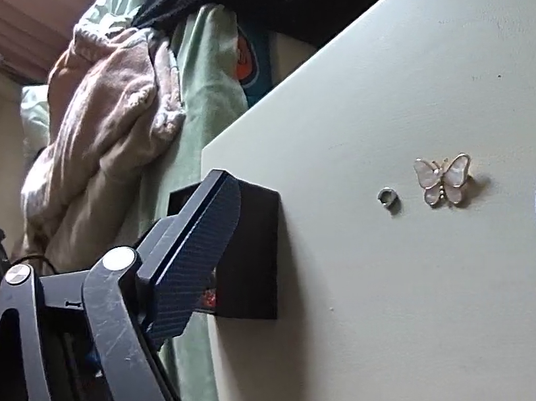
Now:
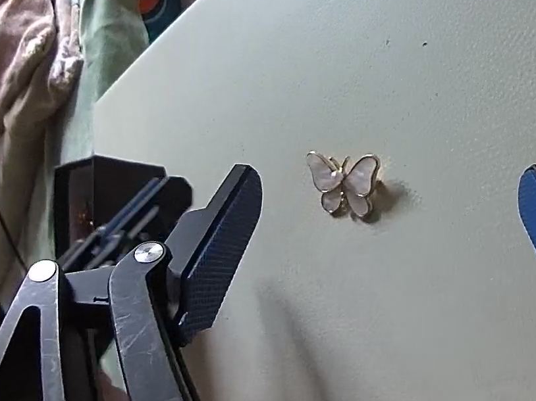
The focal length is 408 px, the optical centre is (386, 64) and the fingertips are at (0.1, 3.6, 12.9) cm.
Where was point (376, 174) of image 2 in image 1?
[467, 169]
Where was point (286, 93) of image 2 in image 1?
[397, 120]
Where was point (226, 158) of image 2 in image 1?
[344, 175]
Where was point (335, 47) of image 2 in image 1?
[434, 84]
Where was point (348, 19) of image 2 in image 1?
[443, 64]
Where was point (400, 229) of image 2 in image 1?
[485, 211]
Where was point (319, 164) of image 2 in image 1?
[424, 168]
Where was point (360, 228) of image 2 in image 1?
[455, 213]
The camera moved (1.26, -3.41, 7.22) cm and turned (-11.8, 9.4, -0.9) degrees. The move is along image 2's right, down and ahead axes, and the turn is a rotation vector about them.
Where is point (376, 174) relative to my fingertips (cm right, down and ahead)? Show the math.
In image 1: (467, 169)
Lens distortion: small
Corrected for the turn = (467, 169) rotated by (11.8, -9.4, 0.9) degrees = (396, 82)
Shift in y = 82 - 174 = -92 px
Pixels from centre = 82 - 64 = 18 px
Depth = (focal length * move down - pixels from centre * move ahead) / shift = (408 * (-3.41) - 18 * 7.22) / (-92) = (-1391.28 - 129.96) / (-92) = -1521.24 / (-92) = 16.5 cm
Right of the camera ~ -0.4 cm
Down from the camera ~ 4.6 cm
Offset = (right, down, depth) - fingertips = (-0.4, 4.6, 16.5) - (0.1, 3.6, 12.9) = (-0.5, 1.0, 3.6) cm
Would closing now pinch that exact spot? no
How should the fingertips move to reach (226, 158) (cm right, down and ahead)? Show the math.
In image 1: (344, 175)
Lens distortion: large, but it has little effect on this depth
Corrected for the turn = (344, 175) rotated by (11.8, -9.4, 0.9) degrees = (276, 89)
Shift in y = 89 - 158 = -69 px
Pixels from centre = 89 - 64 = 25 px
Depth = (focal length * move down - pixels from centre * move ahead) / shift = (408 * (-3.41) - 25 * 7.22) / (-69) = (-1391.28 - 180.5) / (-69) = -1571.78 / (-69) = 22.8 cm
Right of the camera ~ -9.6 cm
Down from the camera ~ 5.7 cm
Offset = (right, down, depth) - fingertips = (-9.6, 5.7, 22.8) - (0.1, 3.6, 12.9) = (-9.7, 2.1, 9.9) cm
Would closing now pinch that exact spot? no
